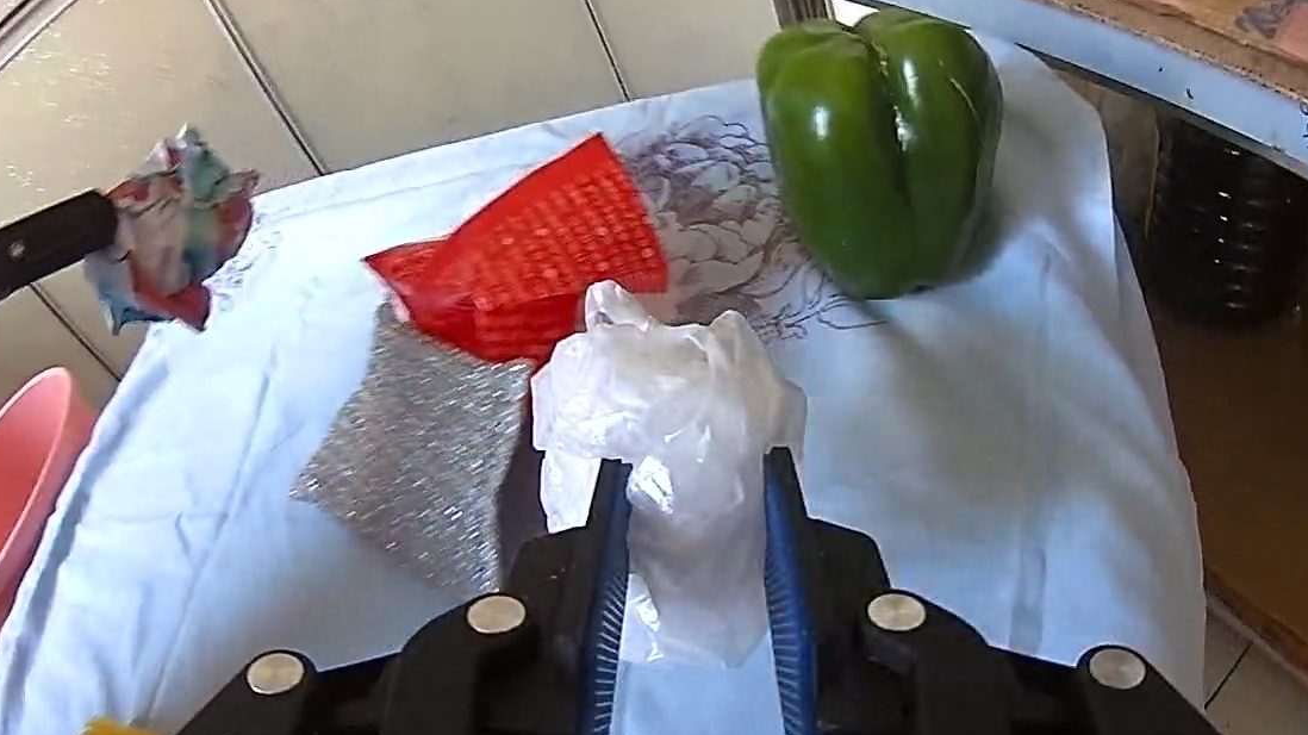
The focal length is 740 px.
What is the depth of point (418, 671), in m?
0.064
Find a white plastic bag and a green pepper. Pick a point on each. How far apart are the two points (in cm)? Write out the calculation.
White plastic bag: pixel (686, 402), depth ≈ 12.0 cm
Green pepper: pixel (884, 111), depth ≈ 19.2 cm
Gap in the image plane ≈ 8.6 cm
Depth gap = 19.2 − 12.0 = 7.2 cm
Straight-line distance = √(gap in the image plane² + depth gap²) = √(8.6² + 7.2²) = 11.2 cm
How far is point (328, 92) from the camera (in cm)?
74.7
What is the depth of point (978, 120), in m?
0.192
